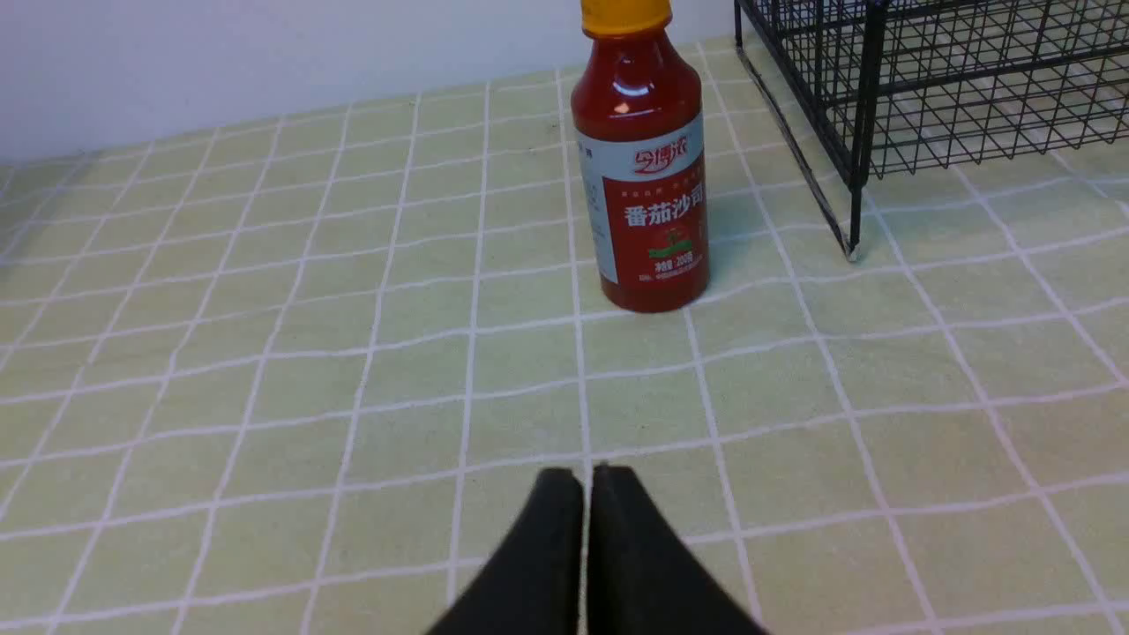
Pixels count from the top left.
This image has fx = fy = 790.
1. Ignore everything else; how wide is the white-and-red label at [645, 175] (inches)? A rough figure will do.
~2 in
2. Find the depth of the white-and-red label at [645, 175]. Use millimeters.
~303 mm
